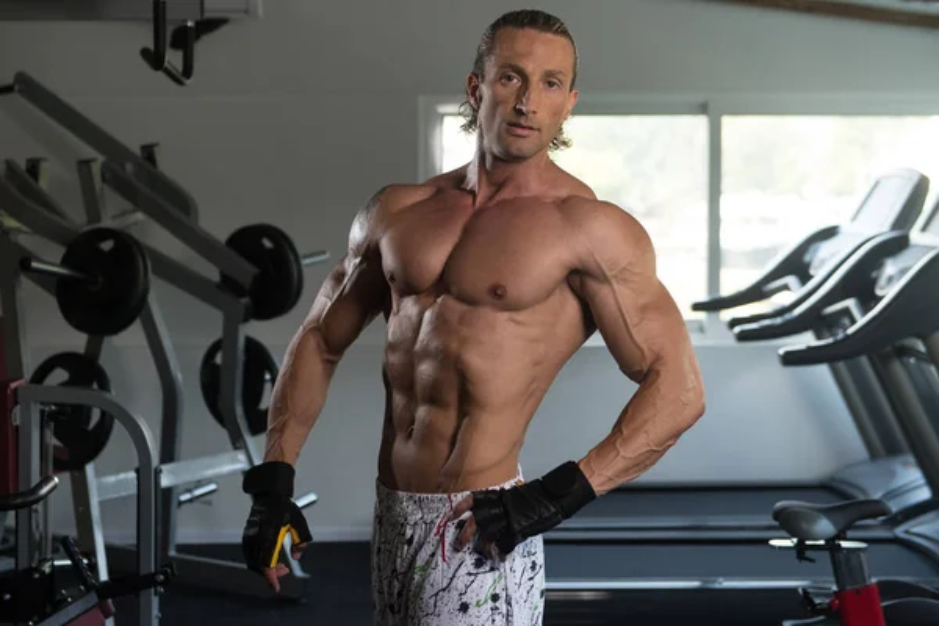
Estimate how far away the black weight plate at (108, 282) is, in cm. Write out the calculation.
Endpoints: (102, 227), (102, 336)
Physical size ≈ 34.0 cm
Size in pixels = 336 - 227 = 109 px
Focal length ≈ 1200 px
Depth = focal length * physical size / size in pixels = 1200 * 34.0 / 109 = 374.3 cm
